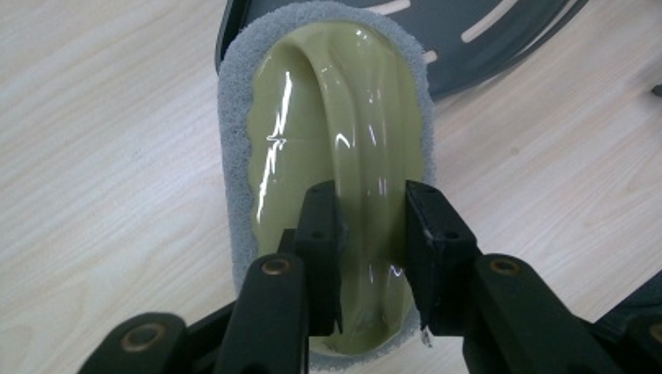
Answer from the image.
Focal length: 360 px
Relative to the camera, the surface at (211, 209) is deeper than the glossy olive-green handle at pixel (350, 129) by 14.1 centimetres.
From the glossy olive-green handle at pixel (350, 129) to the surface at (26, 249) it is 24.3 centimetres.
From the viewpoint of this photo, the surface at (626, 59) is 26.2 centimetres away.
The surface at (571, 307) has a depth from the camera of 27.1 centimetres.
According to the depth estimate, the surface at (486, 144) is 25.4 centimetres from the camera.
